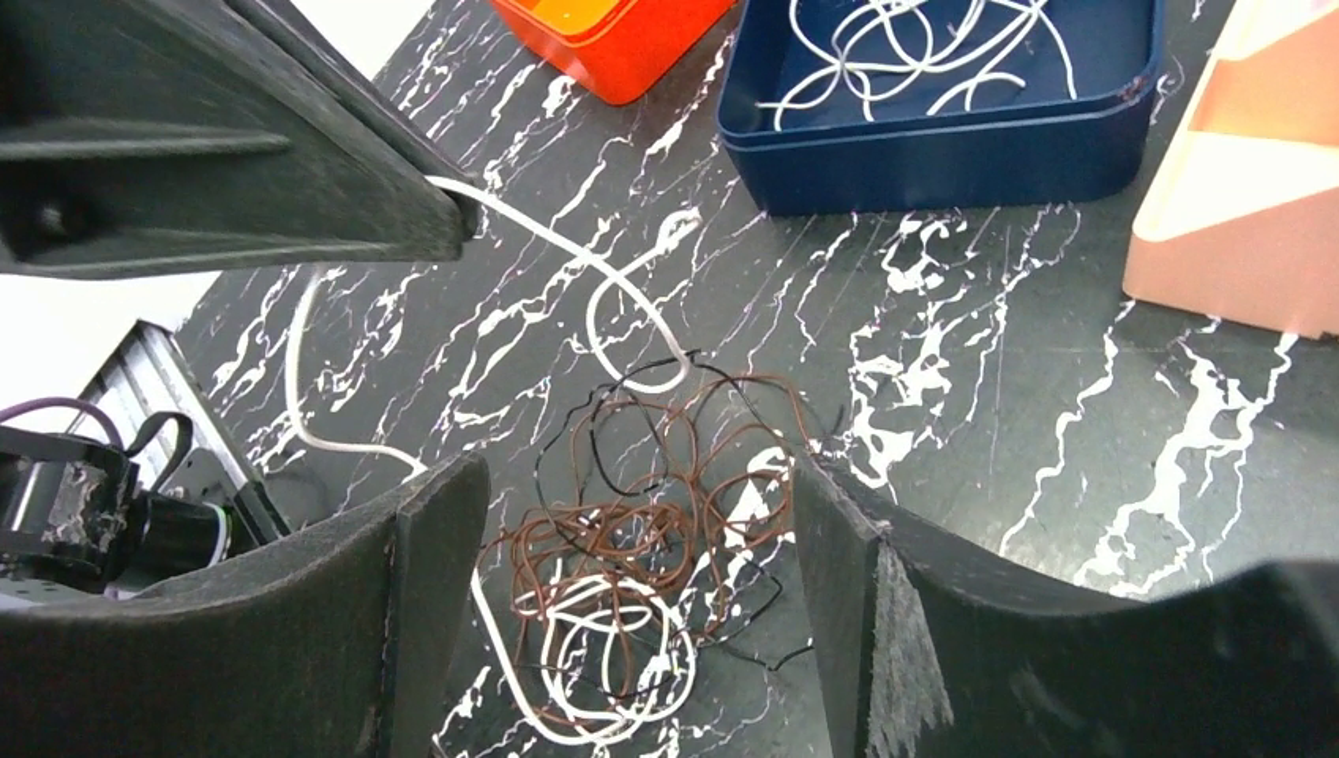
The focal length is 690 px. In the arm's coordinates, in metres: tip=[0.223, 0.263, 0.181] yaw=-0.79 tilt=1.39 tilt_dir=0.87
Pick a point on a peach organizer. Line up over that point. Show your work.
Peach organizer: at (1233, 243)
Going straight down, the gripper lands at: (833, 600)
Error right in the image ≈ 0.159 m
Error up in the image ≈ 0.089 m
Image right, in the arm's axes = (cos(yaw), sin(yaw)) = (cos(-0.79), sin(-0.79)) = (0.704, -0.710)
Image up, in the arm's axes = (-sin(yaw), cos(yaw)) = (0.710, 0.704)
Move = error right * image right + error up * image up = 0.159 * (0.704, -0.710) + 0.089 * (0.710, 0.704) = (0.175, -0.050) m
New position = tip + move = (0.223, 0.263) + (0.175, -0.050) = (0.398, 0.213) m
Distance to move = sqrt(0.175^2 + (-0.050)^2) = 0.182 m
Lined up before the move (within 0.02 m)? 0.182 >= 0.02, so no
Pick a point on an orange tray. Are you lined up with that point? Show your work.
Orange tray: at (611, 40)
Going straight down, the gripper lands at: (833, 600)
Error right in the image ≈ -0.079 m
Error up in the image ≈ 0.338 m
Image right, in the arm's axes = (cos(yaw), sin(yaw)) = (cos(-0.79), sin(-0.79)) = (0.704, -0.710)
Image up, in the arm's axes = (-sin(yaw), cos(yaw)) = (0.710, 0.704)
Move = error right * image right + error up * image up = -0.079 * (0.704, -0.710) + 0.338 * (0.710, 0.704) = (0.184, 0.294) m
New position = tip + move = (0.223, 0.263) + (0.184, 0.294) = (0.407, 0.557) m
Distance to move = sqrt(0.184^2 + 0.294^2) = 0.347 m
Lined up (within 0.02 m)? 0.347 >= 0.02, so no
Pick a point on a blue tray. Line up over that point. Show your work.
Blue tray: at (779, 62)
Going straight down, the gripper lands at: (833, 600)
Error right in the image ≈ 0.013 m, after correcting for the viewing angle (in raw pixels, the point is left of the landing spot)
Error up in the image ≈ 0.303 m
Image right, in the arm's axes = (cos(yaw), sin(yaw)) = (cos(-0.79), sin(-0.79)) = (0.704, -0.710)
Image up, in the arm's axes = (-sin(yaw), cos(yaw)) = (0.710, 0.704)
Move = error right * image right + error up * image up = 0.013 * (0.704, -0.710) + 0.303 * (0.710, 0.704) = (0.224, 0.204) m
New position = tip + move = (0.223, 0.263) + (0.224, 0.204) = (0.447, 0.467) m
Distance to move = sqrt(0.224^2 + 0.204^2) = 0.303 m
Lined up before the move (within 0.02 m)? 0.303 >= 0.02, so no
